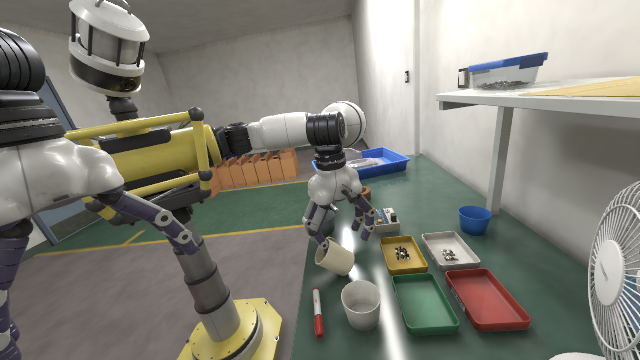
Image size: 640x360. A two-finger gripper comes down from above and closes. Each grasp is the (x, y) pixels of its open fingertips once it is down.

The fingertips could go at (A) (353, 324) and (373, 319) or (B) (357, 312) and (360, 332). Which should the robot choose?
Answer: B

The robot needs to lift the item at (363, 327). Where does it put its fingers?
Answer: [[346, 322], [382, 315]]

